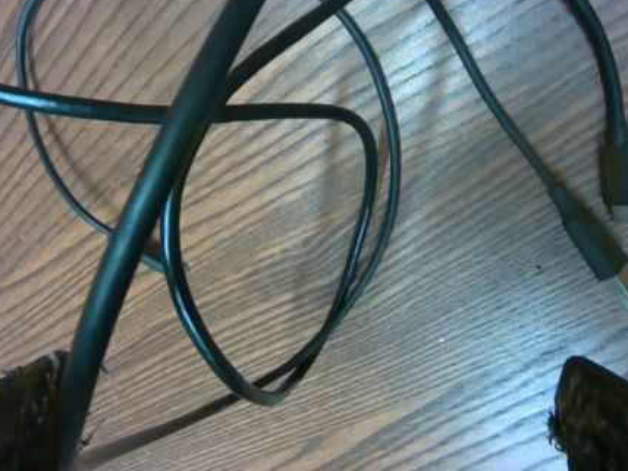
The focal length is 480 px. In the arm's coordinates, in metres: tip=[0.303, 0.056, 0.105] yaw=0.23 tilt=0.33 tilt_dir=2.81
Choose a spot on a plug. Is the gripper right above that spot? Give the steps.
Plug: at (600, 250)
Spot straight below the gripper: (405, 222)
Error right in the image ≈ 0.074 m
Error up in the image ≈ -0.002 m
Image right, in the arm's axes = (cos(yaw), sin(yaw)) = (cos(0.23), sin(0.23)) = (0.974, 0.228)
Image up, in the arm's axes = (-sin(yaw), cos(yaw)) = (-0.228, 0.974)
Move = error right × image right + error up × image up = 0.074 × (0.974, 0.228) + (-0.002) × (-0.228, 0.974) = (0.073, 0.015) m
Goal = tip + move = (0.303, 0.056) + (0.073, 0.015) = (0.376, 0.071) m
Distance to move = √(0.073² + 0.015²) = 0.075 m
Lined up (within 0.02 m)? 0.075 ≥ 0.02, so no
